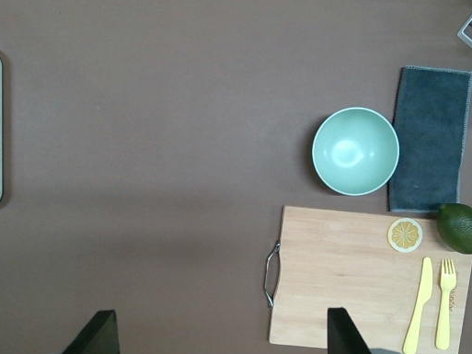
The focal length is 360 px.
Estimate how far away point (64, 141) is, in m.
0.575
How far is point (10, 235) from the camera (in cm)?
58.6
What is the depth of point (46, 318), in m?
0.598
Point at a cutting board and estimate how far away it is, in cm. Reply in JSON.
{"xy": [339, 261], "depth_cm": 58.7}
